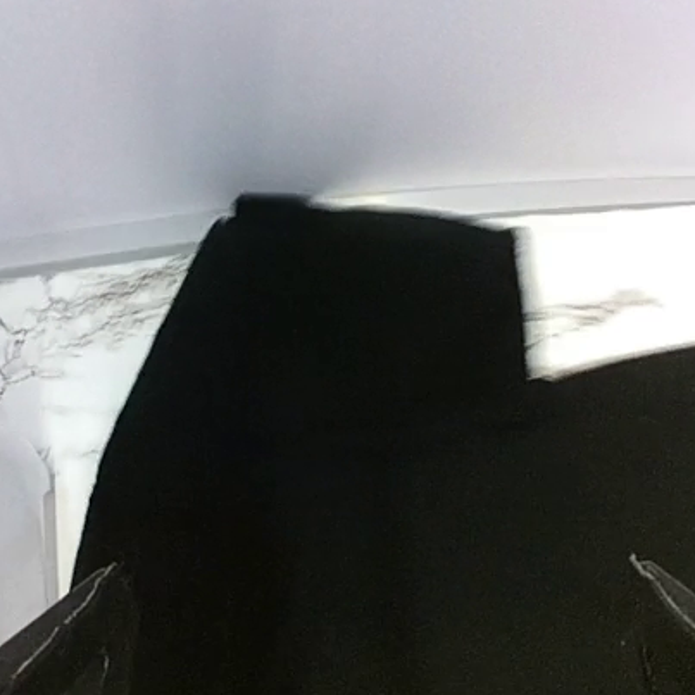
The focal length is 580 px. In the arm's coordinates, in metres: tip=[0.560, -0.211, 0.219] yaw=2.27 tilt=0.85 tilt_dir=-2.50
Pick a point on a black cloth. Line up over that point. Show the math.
Black cloth: pixel (352, 518)
Where the gripper would land: (357, 570)
Gap right in the picture ≈ -0.002 m
Gap up in the picture ≈ 0.027 m
Picture right, in the arm's axes = (cos(yaw), sin(yaw)) = (cos(2.27), sin(2.27)) = (-0.644, 0.765)
Picture up, in the arm's axes = (-sin(yaw), cos(yaw)) = (-0.765, -0.644)
Move = gap right * picture right + gap up * picture up = -0.002 * (-0.644, 0.765) + 0.027 * (-0.765, -0.644) = (-0.019, -0.019) m
Target = tip + move = (0.560, -0.211) + (-0.019, -0.019) = (0.541, -0.230) m
Length of the move = sqrt((-0.019)^2 + (-0.019)^2) = 0.027 m
Lined up to begin with (within 0.02 m)? 0.027 >= 0.02, so no
